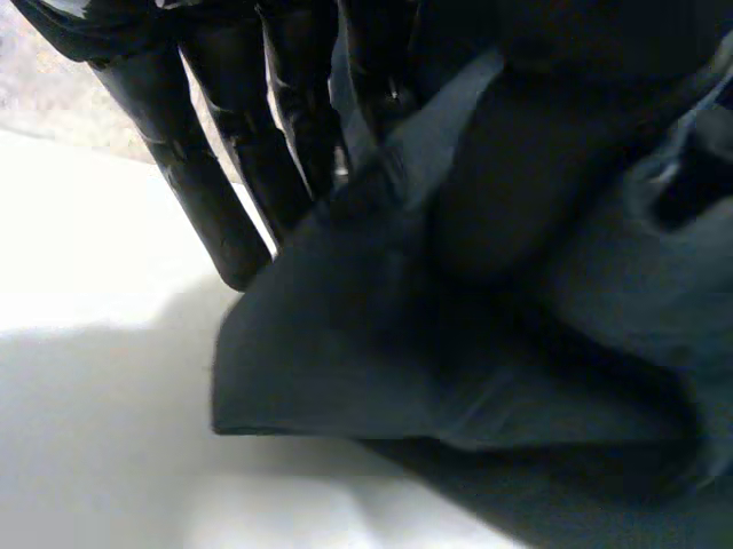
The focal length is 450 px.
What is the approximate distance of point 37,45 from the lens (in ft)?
1.745

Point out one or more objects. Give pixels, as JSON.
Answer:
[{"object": "cloth", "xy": [481, 344]}]

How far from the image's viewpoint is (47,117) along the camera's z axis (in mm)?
557

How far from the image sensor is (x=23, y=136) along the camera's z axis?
552mm

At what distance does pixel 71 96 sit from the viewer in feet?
1.835

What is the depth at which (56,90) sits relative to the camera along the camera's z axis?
0.552 meters

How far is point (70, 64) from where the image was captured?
0.549m
